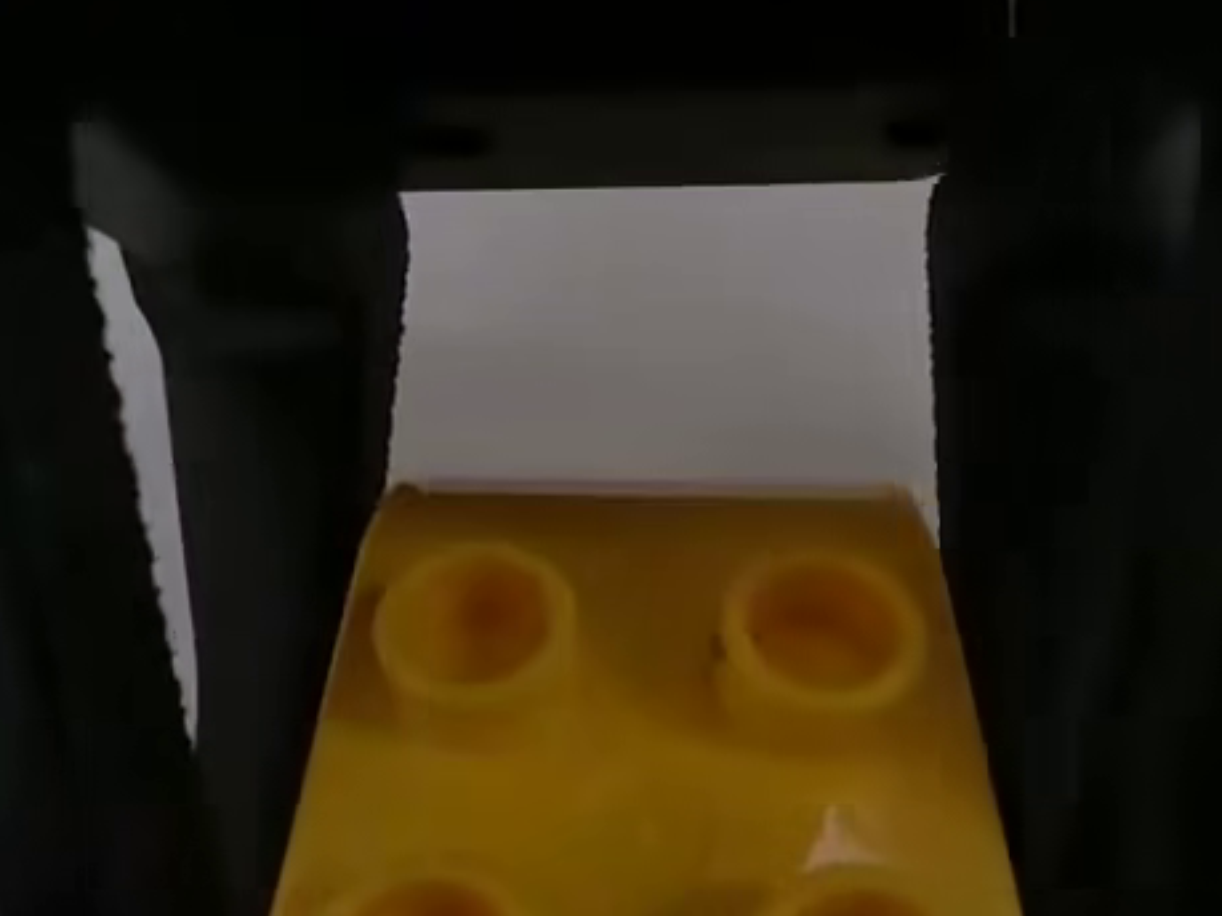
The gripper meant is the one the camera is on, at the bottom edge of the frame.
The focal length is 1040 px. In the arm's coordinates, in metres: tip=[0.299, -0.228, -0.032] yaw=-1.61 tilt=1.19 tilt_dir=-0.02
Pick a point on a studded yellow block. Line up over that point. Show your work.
Studded yellow block: at (648, 858)
Where the gripper would land: (627, 893)
Gap right in the picture ≈ 0.004 m
Gap up in the picture ≈ -0.015 m, after correcting for the viewing angle (in raw pixels, the point is above the landing spot)
Picture right, in the arm's axes = (cos(yaw), sin(yaw)) = (cos(-1.61), sin(-1.61)) = (-0.039, -0.999)
Picture up, in the arm's axes = (-sin(yaw), cos(yaw)) = (0.999, -0.039)
Move = gap right × picture right + gap up × picture up = 0.004 × (-0.039, -0.999) + (-0.015) × (0.999, -0.039) = (-0.015, -0.003) m
Target = tip + move = (0.299, -0.228) + (-0.015, -0.003) = (0.284, -0.231) m
Length of the move = √((-0.015)² + (-0.003)²) = 0.015 m
Lined up before the move (within 0.02 m)? 0.015 < 0.02, so yes
